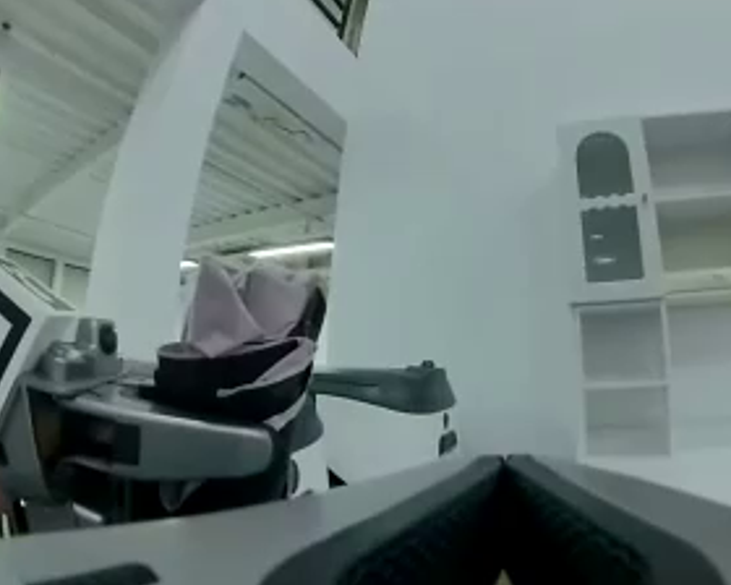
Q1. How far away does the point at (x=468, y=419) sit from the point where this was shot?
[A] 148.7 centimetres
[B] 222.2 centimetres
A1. A

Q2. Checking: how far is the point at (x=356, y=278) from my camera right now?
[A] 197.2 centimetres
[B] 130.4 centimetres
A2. A

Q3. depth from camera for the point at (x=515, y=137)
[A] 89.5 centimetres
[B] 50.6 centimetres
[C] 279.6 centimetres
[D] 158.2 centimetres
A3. D

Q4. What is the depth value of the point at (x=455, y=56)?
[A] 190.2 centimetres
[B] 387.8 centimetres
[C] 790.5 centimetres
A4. A

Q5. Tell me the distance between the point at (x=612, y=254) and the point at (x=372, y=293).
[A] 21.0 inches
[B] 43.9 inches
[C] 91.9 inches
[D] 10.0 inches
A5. B

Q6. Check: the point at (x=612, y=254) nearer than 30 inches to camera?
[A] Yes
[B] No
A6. B

